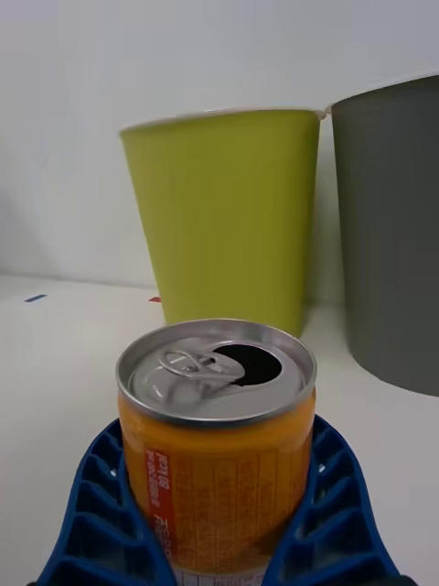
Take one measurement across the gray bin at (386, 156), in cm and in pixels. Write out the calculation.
True size ≈ 22.8 cm
Edge pixels: (385, 88), (385, 380)
Size in the image = 380 - 88 = 292 px
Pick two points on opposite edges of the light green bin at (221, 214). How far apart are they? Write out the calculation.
True size ≈ 16.8 cm
Edge pixels: (139, 208), (311, 222)
Size in the image = √((311 - 139)² + (222 - 208)²) = 173 px
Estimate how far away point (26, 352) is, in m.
0.438
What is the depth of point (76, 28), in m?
0.498
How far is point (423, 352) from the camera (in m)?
0.281
